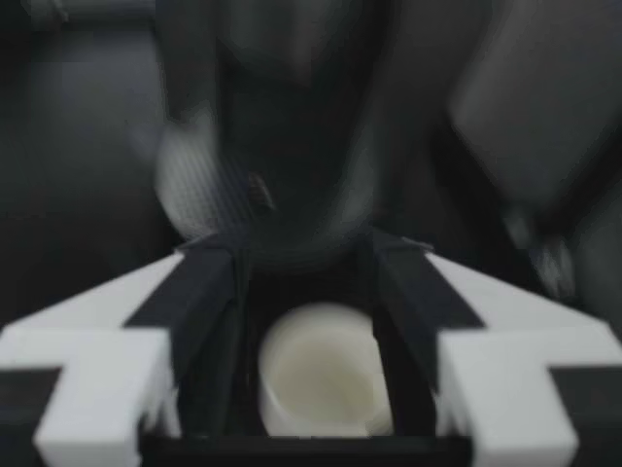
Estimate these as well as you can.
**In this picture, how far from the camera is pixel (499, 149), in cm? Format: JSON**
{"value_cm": 59.4}

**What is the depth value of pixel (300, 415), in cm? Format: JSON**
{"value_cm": 41.7}

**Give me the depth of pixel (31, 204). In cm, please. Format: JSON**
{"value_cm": 49.9}

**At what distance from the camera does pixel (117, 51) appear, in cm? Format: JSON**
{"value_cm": 64.2}

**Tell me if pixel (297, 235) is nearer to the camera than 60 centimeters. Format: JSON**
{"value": true}

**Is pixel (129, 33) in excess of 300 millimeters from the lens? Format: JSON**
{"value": true}

